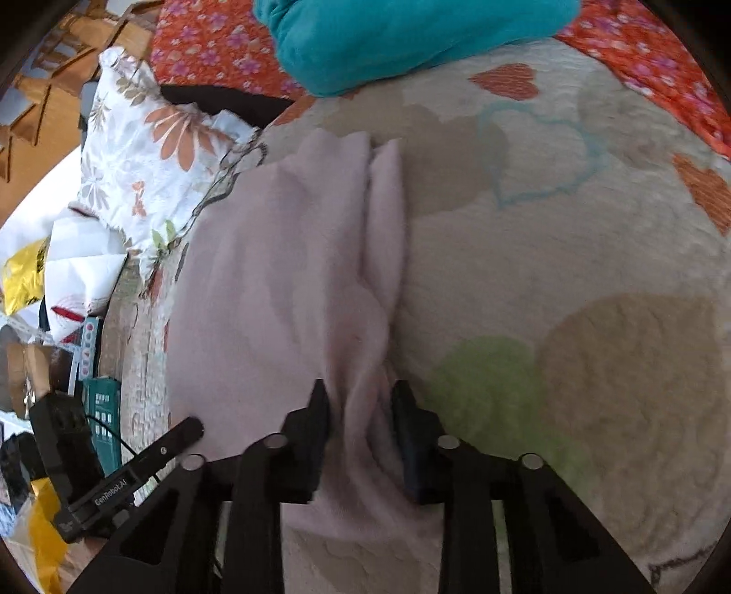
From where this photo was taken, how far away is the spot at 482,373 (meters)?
I'd estimate 0.115 m.

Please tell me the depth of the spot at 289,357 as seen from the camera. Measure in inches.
5.9 in.

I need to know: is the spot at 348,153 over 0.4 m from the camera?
No.

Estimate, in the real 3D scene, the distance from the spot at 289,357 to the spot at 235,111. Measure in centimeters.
Close to 46.5 cm.

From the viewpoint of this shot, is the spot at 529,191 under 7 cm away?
No.

